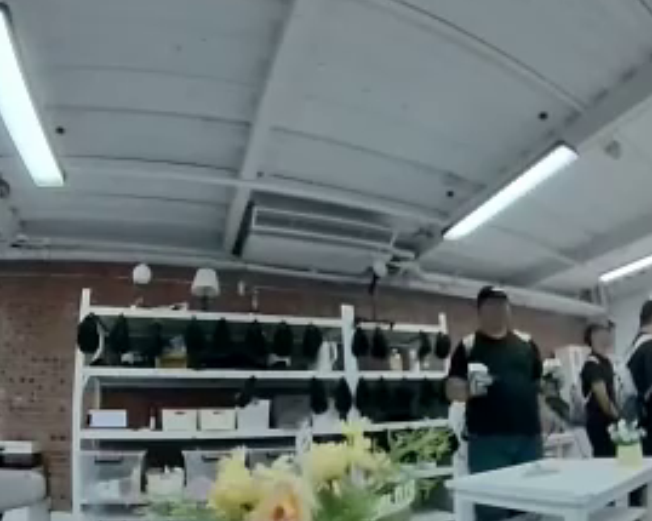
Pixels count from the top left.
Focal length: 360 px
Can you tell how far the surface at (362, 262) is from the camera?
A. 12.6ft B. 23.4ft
A.
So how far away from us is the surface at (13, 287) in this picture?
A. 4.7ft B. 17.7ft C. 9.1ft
C.
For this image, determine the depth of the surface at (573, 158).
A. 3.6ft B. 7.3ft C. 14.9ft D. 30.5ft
B.
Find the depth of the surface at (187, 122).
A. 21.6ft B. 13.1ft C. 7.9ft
C.
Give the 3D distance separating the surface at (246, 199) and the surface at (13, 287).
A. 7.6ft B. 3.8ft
A.
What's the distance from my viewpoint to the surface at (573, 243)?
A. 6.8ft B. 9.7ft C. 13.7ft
C.
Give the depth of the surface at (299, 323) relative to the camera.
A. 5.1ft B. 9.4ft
B.
